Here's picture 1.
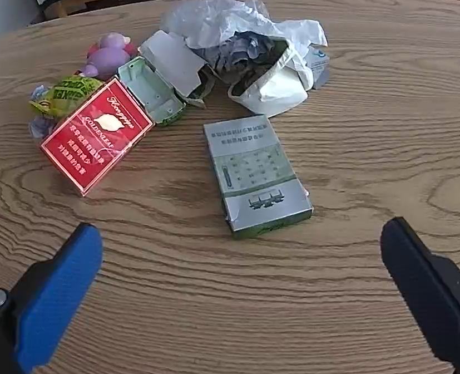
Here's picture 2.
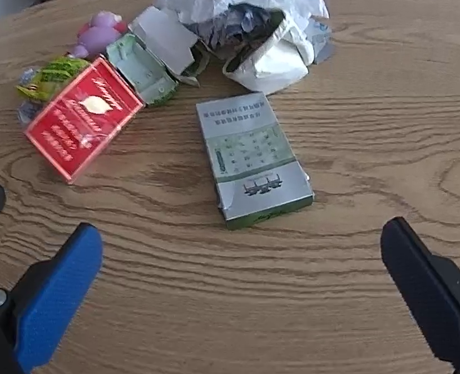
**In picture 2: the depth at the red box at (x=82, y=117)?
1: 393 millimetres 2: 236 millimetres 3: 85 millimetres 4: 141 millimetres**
2

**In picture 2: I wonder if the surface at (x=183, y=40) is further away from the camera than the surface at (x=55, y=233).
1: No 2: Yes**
2

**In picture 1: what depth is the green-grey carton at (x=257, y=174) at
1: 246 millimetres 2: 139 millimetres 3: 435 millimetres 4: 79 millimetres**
1

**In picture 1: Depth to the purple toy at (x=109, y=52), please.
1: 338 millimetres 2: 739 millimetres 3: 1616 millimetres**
1

